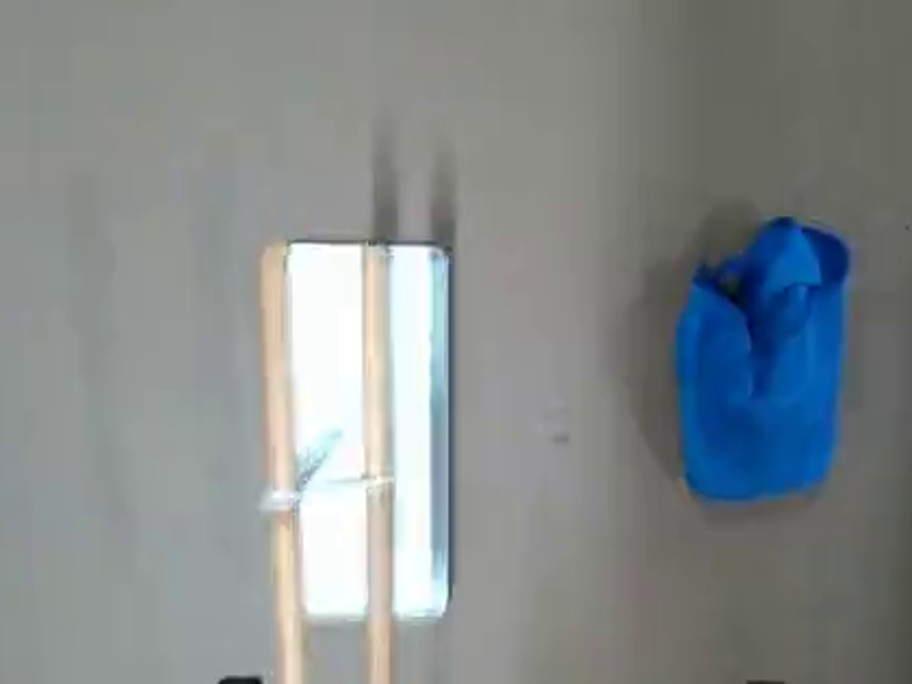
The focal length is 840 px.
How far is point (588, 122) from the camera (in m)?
0.502
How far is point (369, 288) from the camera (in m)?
0.507
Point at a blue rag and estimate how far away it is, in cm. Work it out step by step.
Location: (759, 334)
Edge pixels: (749, 499), (767, 223)
Size in pixels = √((767 − 749)² + (499 − 223)²) = 277 px
Real size ≈ 17.1 cm
Distance from the camera = focal length × real size ÷ size in pixels = 840 × 17.1 ÷ 277 = 51.9 cm
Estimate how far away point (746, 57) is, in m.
0.498
